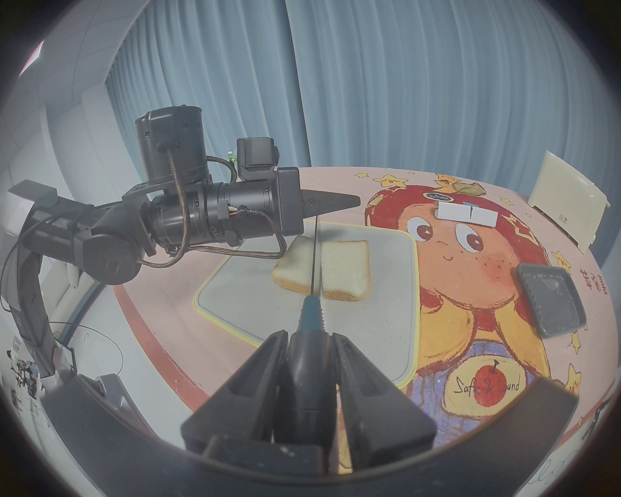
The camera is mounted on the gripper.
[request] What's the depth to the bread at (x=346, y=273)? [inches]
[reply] 6.9
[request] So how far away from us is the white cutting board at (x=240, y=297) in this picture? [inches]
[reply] 7.4
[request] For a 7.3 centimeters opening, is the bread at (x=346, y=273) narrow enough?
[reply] Yep.
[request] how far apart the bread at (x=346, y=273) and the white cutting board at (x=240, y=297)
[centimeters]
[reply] 12.6
